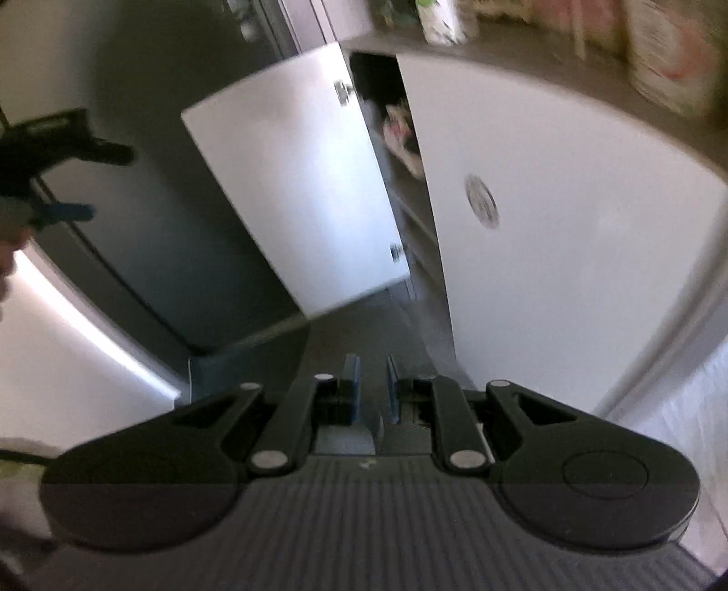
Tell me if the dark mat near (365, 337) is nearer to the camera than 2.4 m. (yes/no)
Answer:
Yes
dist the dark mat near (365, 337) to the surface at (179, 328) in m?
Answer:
0.764 m
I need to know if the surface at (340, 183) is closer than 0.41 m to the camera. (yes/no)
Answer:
No
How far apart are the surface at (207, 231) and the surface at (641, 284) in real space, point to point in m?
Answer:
1.127 m
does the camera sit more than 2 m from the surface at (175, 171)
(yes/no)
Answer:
No
